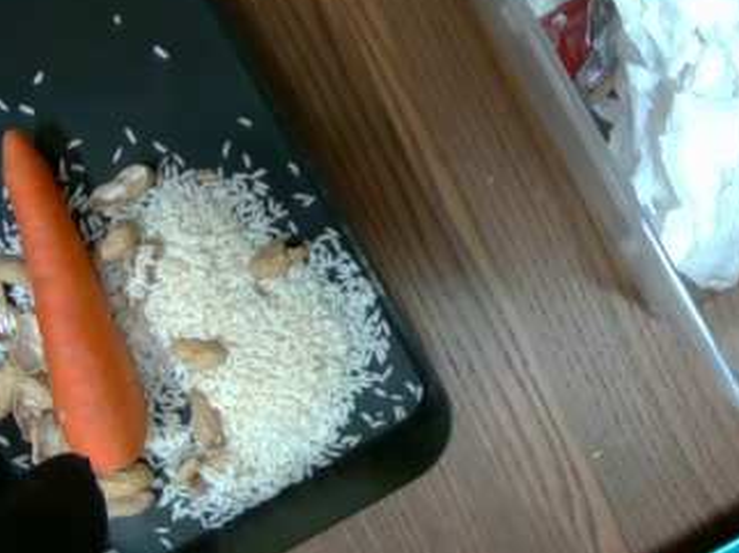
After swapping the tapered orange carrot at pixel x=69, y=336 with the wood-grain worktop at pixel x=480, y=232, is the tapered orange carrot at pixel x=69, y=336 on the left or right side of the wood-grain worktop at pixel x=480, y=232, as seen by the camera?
right
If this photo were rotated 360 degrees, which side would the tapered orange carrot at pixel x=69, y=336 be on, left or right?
left
